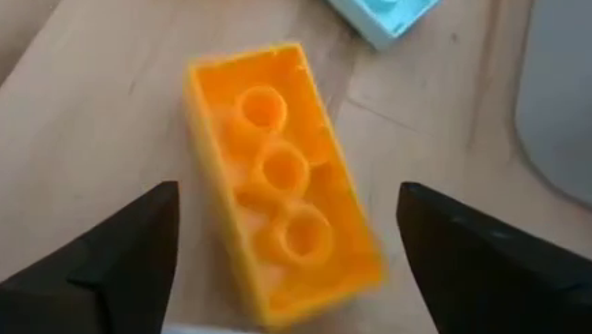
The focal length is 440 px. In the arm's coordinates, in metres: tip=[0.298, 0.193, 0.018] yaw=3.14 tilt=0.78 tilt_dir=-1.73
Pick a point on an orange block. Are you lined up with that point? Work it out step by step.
Orange block: pixel (281, 198)
Going straight down, the gripper lands at: (293, 199)
Error right in the picture ~ -0.004 m
Error up in the picture ~ -0.001 m
Picture right, in the arm's axes = (cos(yaw), sin(yaw)) = (cos(3.14), sin(3.14)) = (-1.000, 0.002)
Picture up, in the arm's axes = (-sin(yaw), cos(yaw)) = (-0.002, -1.000)
Move = error right * picture right + error up * picture up = -0.004 * (-1.000, 0.002) + (-0.001) * (-0.002, -1.000) = (0.004, 0.001) m
Target = tip + move = (0.298, 0.193) + (0.004, 0.001) = (0.302, 0.194) m
Distance to move = sqrt(0.004**2 + 0.001**2) = 0.004 m
Lined up (within 0.02 m)? 0.004 < 0.02, so yes
